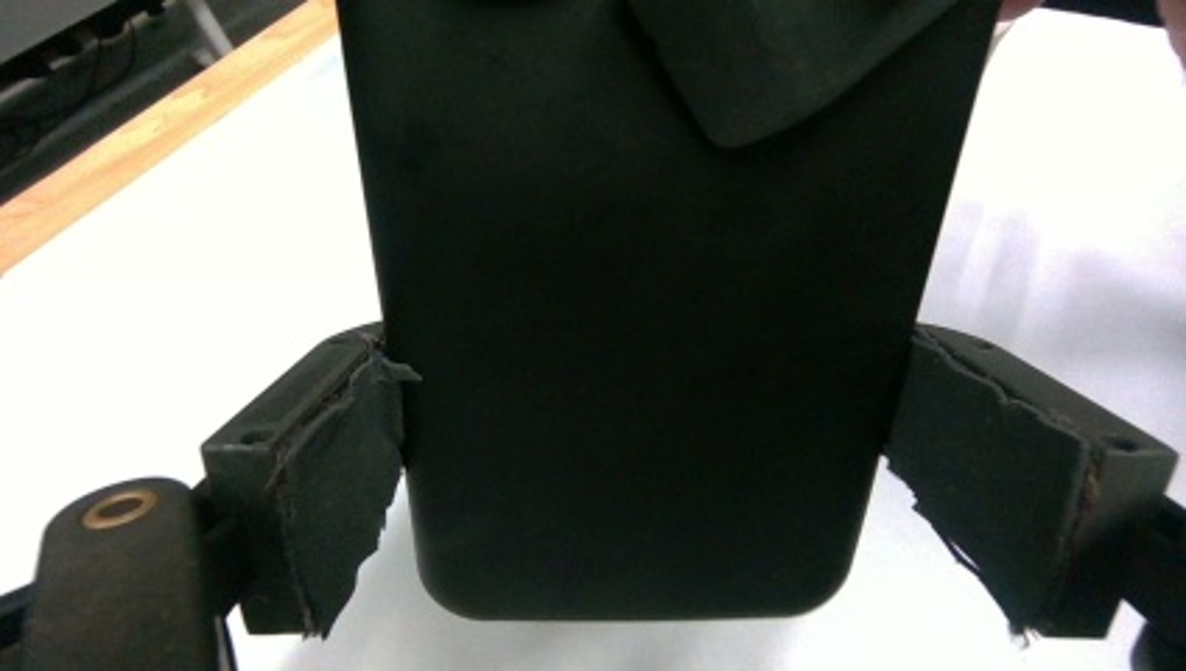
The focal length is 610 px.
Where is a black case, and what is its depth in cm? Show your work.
Location: (653, 286)
Endpoints: (384, 308), (916, 308)
Size in pixels = 916 - 384 = 532 px
Real size ~ 7.1 cm
Distance = focal length * real size / size in pixels = 610 * 7.1 / 532 = 8.1 cm
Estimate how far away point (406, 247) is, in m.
0.076
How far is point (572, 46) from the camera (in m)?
0.065
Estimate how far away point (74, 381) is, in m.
0.252
